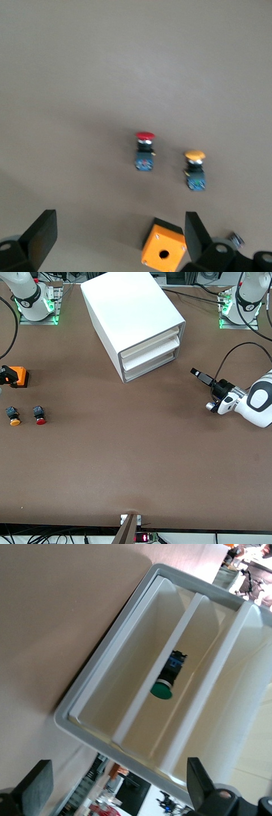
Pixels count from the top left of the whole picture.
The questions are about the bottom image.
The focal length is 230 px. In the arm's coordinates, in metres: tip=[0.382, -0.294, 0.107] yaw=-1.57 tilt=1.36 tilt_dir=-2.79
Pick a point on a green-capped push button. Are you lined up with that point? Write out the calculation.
Green-capped push button: pixel (166, 681)
Where the gripper would land, going straight down: (1, 687)
Error right in the picture ~ 0.124 m
Error up in the picture ~ -0.157 m (measured in the arm's xy plane; from this camera angle, the point appears above the landing spot)
Picture right, in the arm's axes = (cos(yaw), sin(yaw)) = (cos(-1.57), sin(-1.57)) = (0.001, -1.000)
Picture up, in the arm's axes = (-sin(yaw), cos(yaw)) = (1.000, 0.001)
Move = error right * picture right + error up * picture up = 0.124 * (0.001, -1.000) + (-0.157) * (1.000, 0.001) = (-0.157, -0.124) m
Target = tip + move = (0.382, -0.294) + (-0.157, -0.124) = (0.225, -0.418) m
Length of the move = sqrt((-0.157)**2 + (-0.124)**2) = 0.200 m
Lined up (within 0.02 m)? 0.200 >= 0.02, so no
